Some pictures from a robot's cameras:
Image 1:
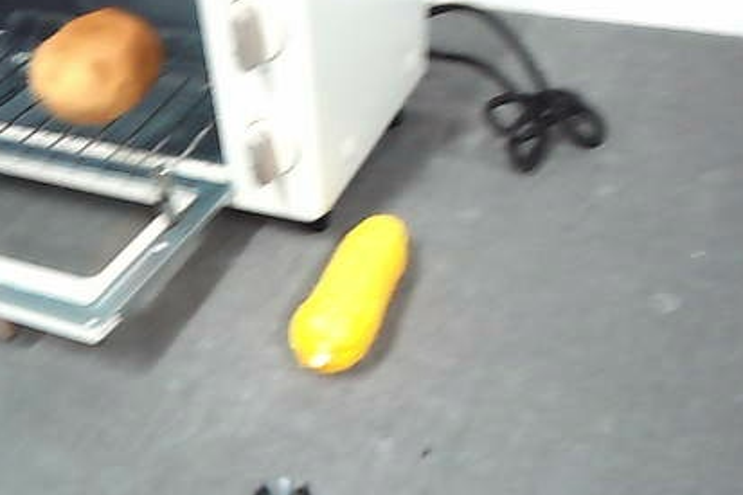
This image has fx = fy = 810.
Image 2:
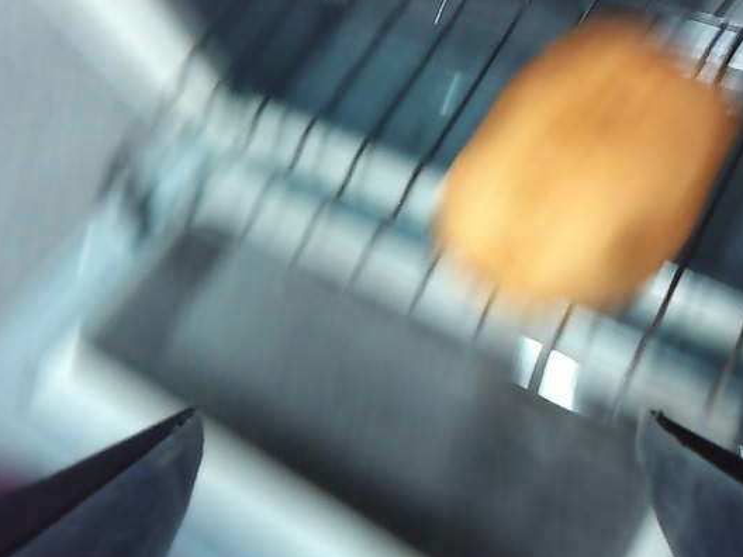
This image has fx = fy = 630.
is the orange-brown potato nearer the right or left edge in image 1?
Left
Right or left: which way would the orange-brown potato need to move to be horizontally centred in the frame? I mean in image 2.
Left
